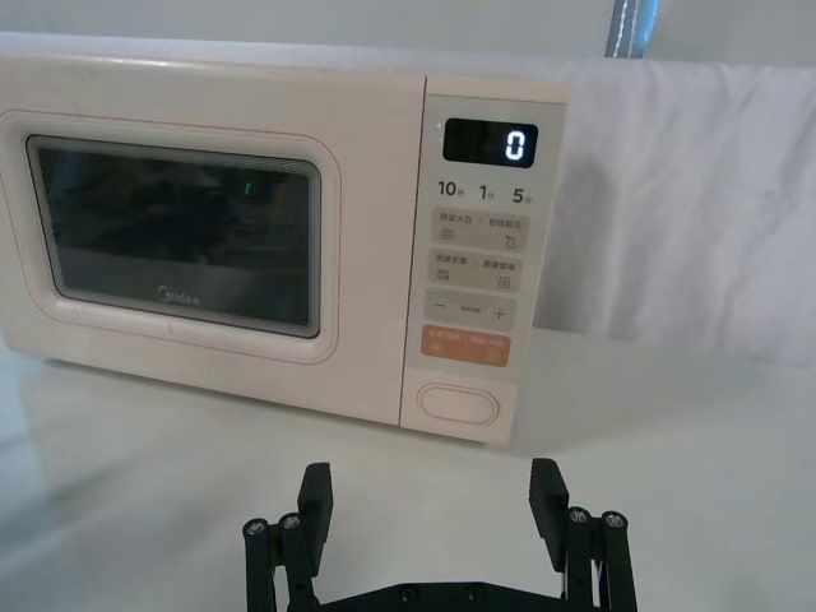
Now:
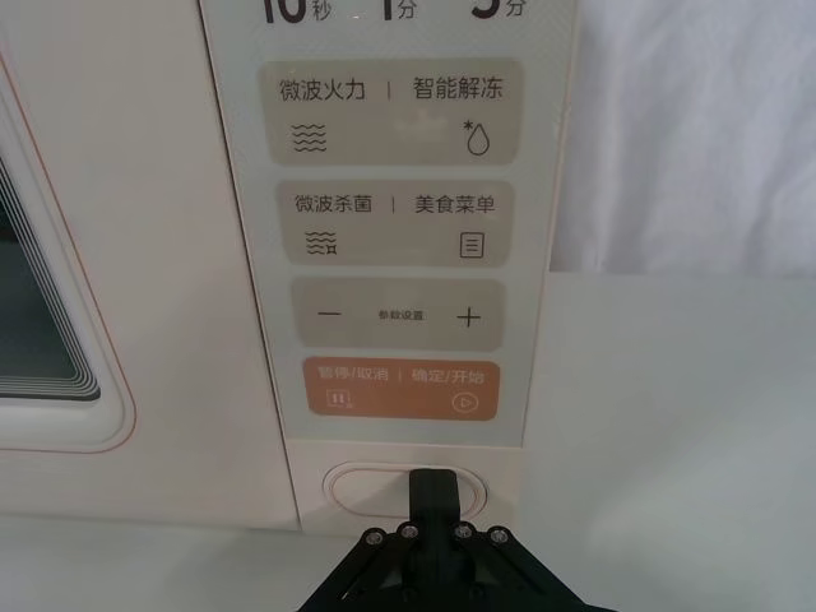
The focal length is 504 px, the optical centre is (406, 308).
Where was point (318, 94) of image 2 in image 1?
[453, 219]
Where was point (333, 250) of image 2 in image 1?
[447, 278]
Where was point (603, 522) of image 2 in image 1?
[562, 454]
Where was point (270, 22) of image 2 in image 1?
[441, 193]
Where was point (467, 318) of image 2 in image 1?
[498, 314]
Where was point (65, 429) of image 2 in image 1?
[296, 350]
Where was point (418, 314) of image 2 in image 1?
[478, 310]
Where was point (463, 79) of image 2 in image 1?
[507, 221]
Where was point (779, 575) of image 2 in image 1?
[653, 487]
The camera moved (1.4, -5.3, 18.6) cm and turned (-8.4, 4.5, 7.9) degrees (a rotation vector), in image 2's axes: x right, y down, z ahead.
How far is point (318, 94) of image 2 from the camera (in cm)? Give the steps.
Match in image 1: (453, 219)
Lens distortion: small
Without the rotation = (453, 219) rotated by (8.4, -4.5, -7.9) degrees = (396, 138)
Shift in x = 396 - 318 = 78 px
Pixels from centre = 396 - 406 = -10 px
Depth = (focal length · move right - pixels from centre · move ahead) / shift = (504 · 1.4 - (-10) · 18.6) / 78 = (705.6 - (-186)) / 78 = 891.6 / 78 = 11.4 cm
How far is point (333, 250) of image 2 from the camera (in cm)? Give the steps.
Match in image 1: (447, 278)
Lens distortion: small
Without the rotation = (447, 278) rotated by (8.4, -4.5, -7.9) degrees = (398, 200)
Shift in x = 398 - 333 = 65 px
Pixels from centre = 398 - 406 = -8 px
Depth = (focal length · move right - pixels from centre · move ahead) / shift = (504 · 1.4 - (-8) · 18.6) / 65 = (705.6 - (-148.8)) / 65 = 854.4 / 65 = 13.1 cm
